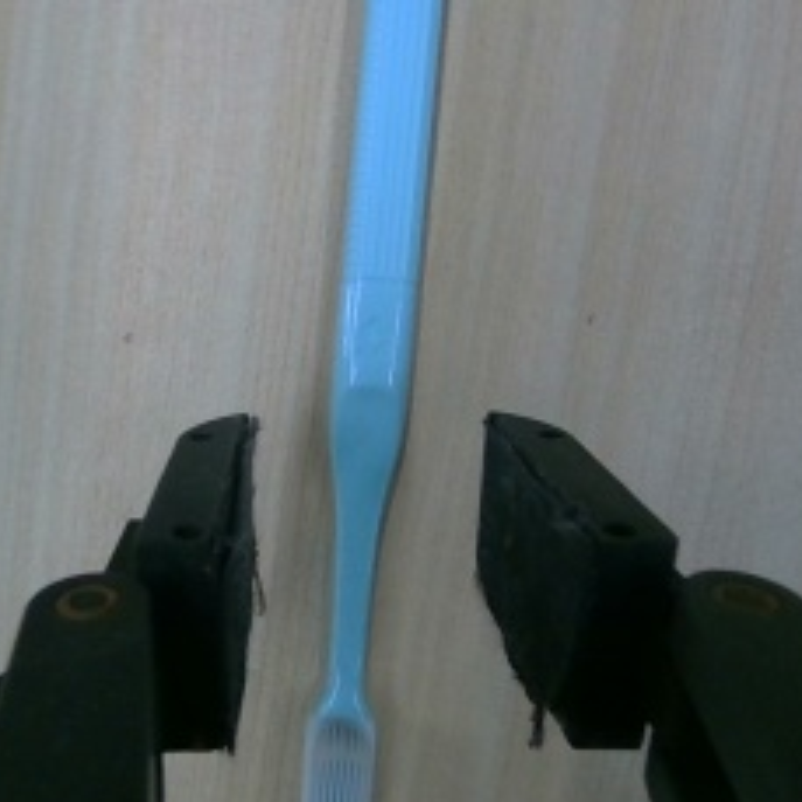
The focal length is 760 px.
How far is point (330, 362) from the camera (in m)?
0.133
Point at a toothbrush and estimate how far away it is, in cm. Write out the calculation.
Location: (379, 351)
Endpoints: (329, 416), (406, 423)
Apparent size = √((406 - 329)² + (423 - 416)²) = 77 px
True size ≈ 1.3 cm
Depth = focal length · true size / apparent size = 760 · 1.3 / 77 = 12.8 cm
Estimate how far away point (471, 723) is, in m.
0.138
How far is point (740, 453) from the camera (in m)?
0.130
